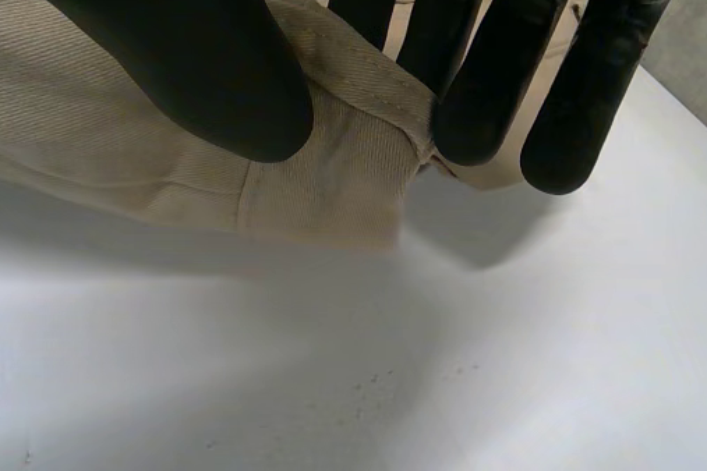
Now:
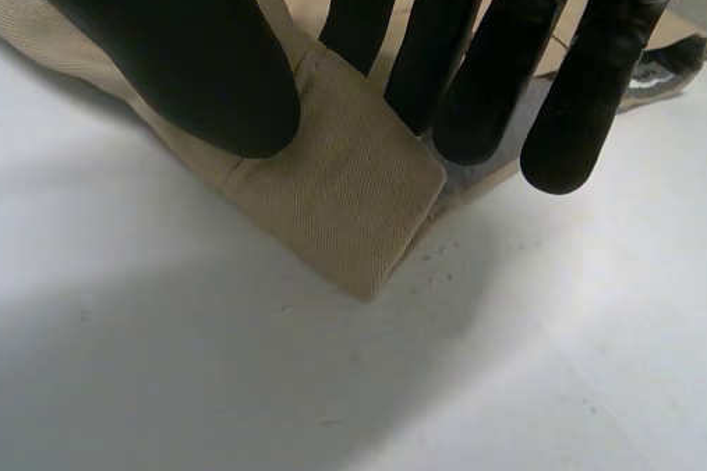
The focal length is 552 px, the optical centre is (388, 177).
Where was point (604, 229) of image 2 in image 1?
[551, 343]
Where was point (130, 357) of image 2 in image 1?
out of view
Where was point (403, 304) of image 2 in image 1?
[328, 434]
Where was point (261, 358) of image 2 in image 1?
out of view
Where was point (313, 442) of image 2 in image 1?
out of view
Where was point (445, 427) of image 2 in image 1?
out of view
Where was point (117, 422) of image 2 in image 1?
out of view
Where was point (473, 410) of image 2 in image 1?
out of view
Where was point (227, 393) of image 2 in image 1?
out of view
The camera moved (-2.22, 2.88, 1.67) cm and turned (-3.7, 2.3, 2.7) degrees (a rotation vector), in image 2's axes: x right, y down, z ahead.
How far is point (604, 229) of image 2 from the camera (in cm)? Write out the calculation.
Same point in image 1: (551, 343)
Lens distortion: small
Corrected for the turn = (551, 343) rotated by (3.7, -2.3, -2.7) degrees = (531, 296)
Disparity in x = 531 - 604 = -73 px
Pixels from centre = 531 - 388 = 143 px
Depth = (focal length * move right - pixels from centre * move ahead) / disparity = (552 * (-2.22) - 143 * 1.67) / (-73) = (-1225.44 - 238.81) / (-73) = -1464.25 / (-73) = 20.1 cm
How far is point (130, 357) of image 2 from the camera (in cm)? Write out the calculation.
Same point in image 1: out of view, so can't triangulate
Depth by eye ≈ 9.6 cm
